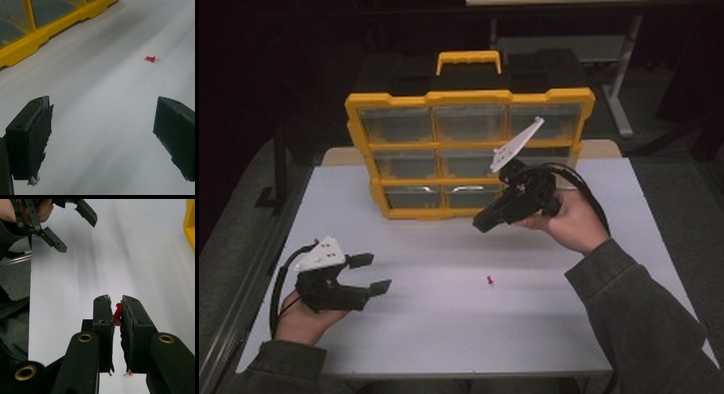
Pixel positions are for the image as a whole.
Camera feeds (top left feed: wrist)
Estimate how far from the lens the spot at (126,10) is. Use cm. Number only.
39.4
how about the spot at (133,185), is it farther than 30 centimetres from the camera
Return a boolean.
False
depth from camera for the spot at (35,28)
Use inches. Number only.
10.5
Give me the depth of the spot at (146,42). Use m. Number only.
0.322
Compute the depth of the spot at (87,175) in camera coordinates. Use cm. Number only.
17.4
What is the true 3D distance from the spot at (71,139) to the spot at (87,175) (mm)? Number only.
43
